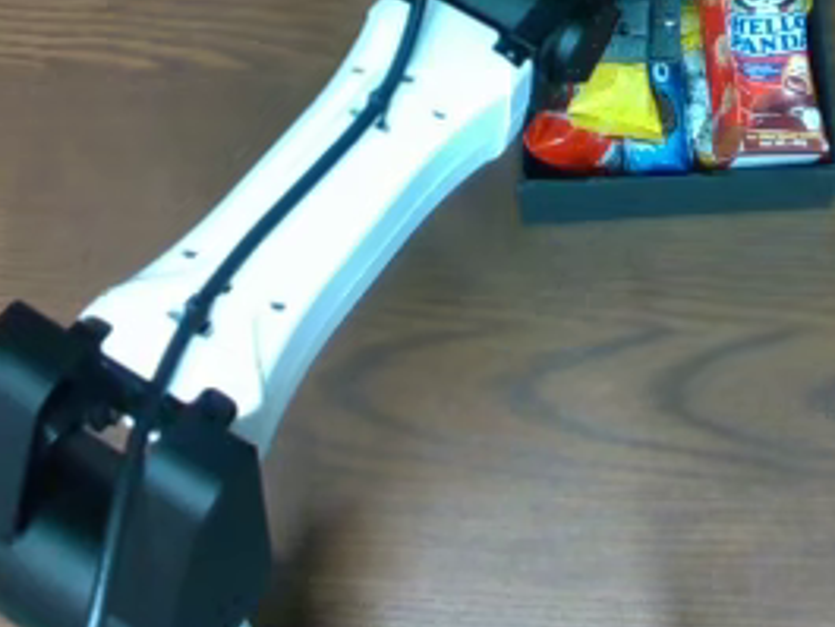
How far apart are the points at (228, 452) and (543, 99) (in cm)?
20.7
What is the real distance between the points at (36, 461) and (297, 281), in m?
0.108
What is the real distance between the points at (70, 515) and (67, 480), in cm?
1.2
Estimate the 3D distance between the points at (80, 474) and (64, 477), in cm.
0.5
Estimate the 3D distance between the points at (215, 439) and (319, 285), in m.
0.065
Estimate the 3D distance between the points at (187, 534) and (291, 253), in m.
0.094
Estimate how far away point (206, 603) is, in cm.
45.9
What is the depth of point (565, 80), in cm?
56.4
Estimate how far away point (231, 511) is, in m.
0.434
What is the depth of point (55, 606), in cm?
46.1
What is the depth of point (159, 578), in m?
0.434
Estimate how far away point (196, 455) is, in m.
0.422
